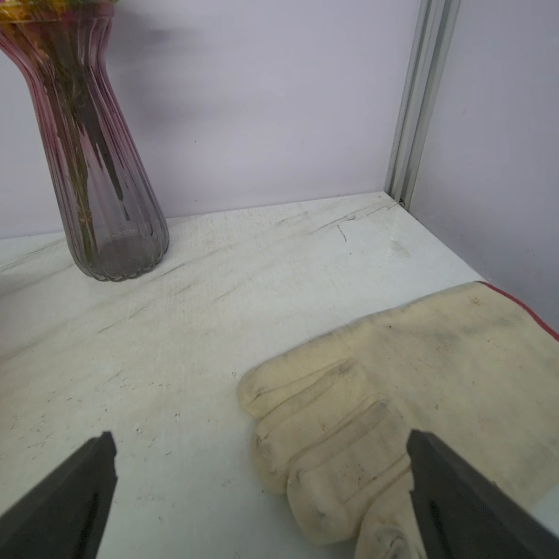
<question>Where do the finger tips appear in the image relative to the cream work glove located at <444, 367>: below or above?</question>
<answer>Below.</answer>
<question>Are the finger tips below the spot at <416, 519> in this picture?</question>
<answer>No.</answer>
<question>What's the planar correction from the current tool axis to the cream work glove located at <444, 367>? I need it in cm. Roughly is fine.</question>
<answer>Right by 14 centimetres / down by 7 centimetres.</answer>
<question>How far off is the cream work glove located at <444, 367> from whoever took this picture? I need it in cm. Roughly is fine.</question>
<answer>Approximately 23 centimetres.</answer>
